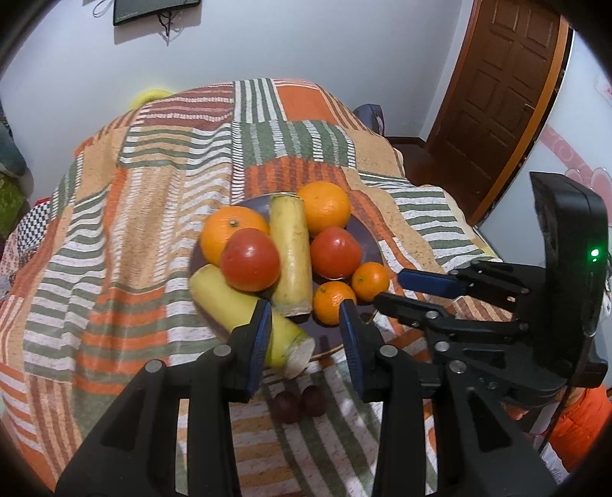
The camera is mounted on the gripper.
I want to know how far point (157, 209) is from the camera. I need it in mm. 246 millimetres
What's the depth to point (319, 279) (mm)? 222 millimetres
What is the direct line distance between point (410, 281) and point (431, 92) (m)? 2.066 metres
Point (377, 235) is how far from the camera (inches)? 10.5 inches
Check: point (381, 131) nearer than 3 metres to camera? Yes
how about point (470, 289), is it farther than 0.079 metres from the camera Yes
